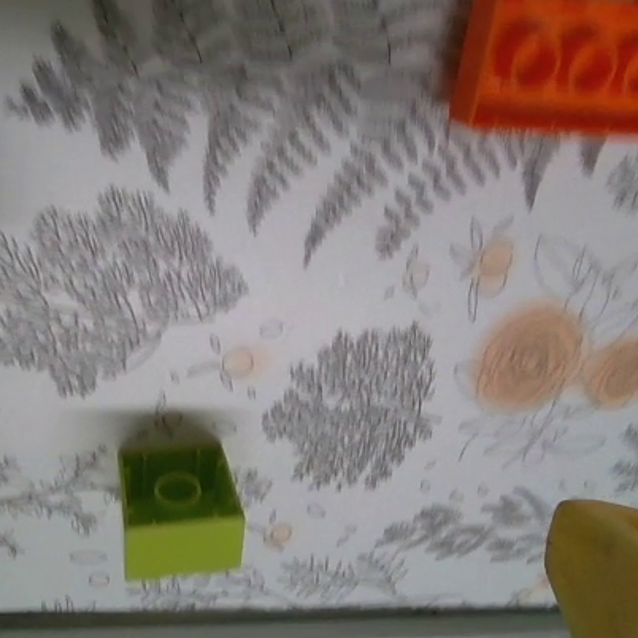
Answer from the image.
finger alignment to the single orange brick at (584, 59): 85 millimetres right, 61 millimetres up
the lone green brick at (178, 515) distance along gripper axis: 52 millimetres
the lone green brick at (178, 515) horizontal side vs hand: left
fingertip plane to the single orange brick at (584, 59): 91 millimetres
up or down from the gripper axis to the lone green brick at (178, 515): down
